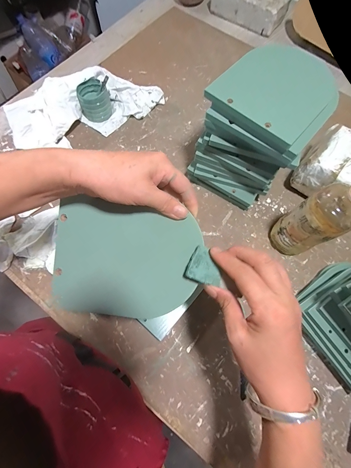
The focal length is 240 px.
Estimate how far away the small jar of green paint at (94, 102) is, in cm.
53.4
